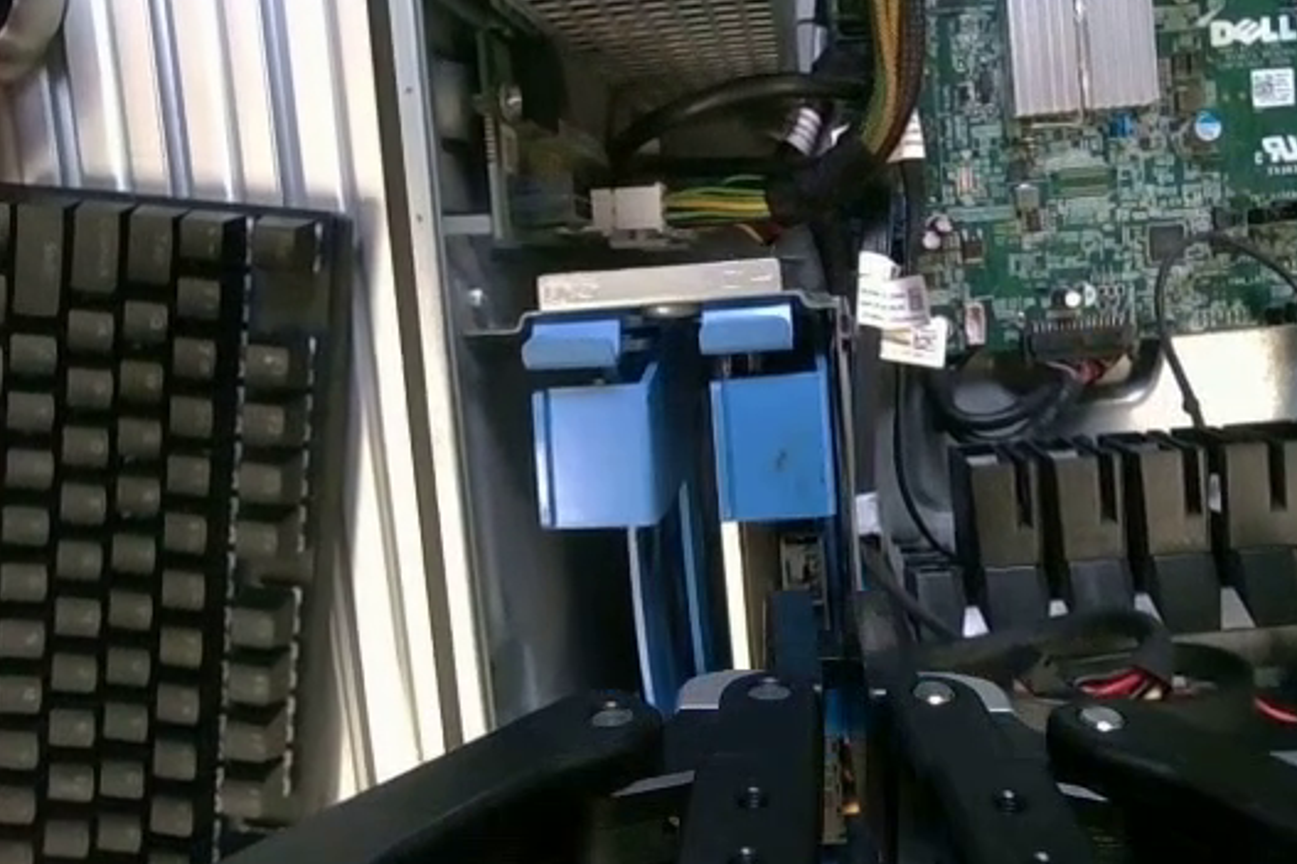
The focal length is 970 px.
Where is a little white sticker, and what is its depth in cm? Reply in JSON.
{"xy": [919, 345], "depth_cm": 25.6}
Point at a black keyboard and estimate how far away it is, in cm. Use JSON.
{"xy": [158, 345], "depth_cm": 31.4}
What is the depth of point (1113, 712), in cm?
10.1
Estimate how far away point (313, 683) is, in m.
0.338
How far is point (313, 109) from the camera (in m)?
0.343
